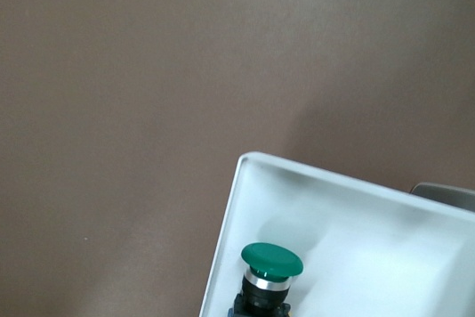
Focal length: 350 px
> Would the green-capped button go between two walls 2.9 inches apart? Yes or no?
Yes.
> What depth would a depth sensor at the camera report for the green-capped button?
7.9 inches.
